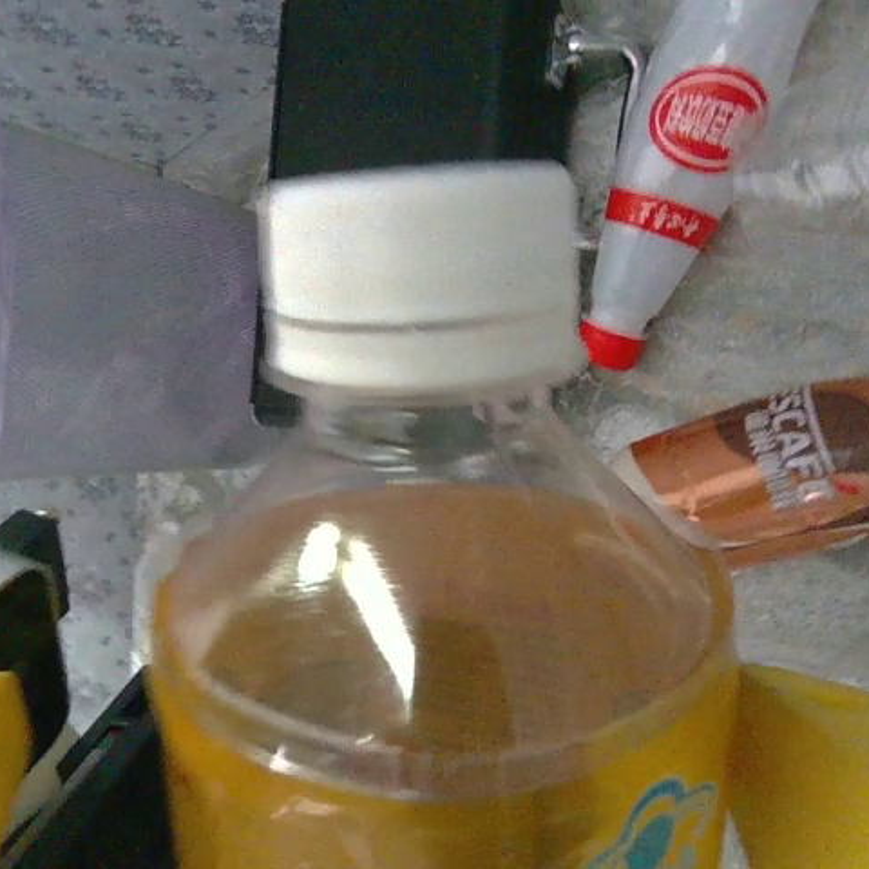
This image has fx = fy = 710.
Dragging both straight at the camera, does the yellow bottle seen at (448, 634) reach it after the brown bottle seen at (792, 471)? Answer: no
If the yellow bottle seen at (448, 634) were moved slightly rightward in the frame, would it get farther from the brown bottle seen at (792, 471) in the image? Answer: no
From the camera's view, which way should the yellow bottle seen at (448, 634) not be slid if it is meant to get closer to the brown bottle seen at (792, 471) sideways: left or right? Answer: left
Does the brown bottle seen at (792, 471) miss out on being the more distant of it and the yellow bottle seen at (448, 634) from the lens? Answer: no
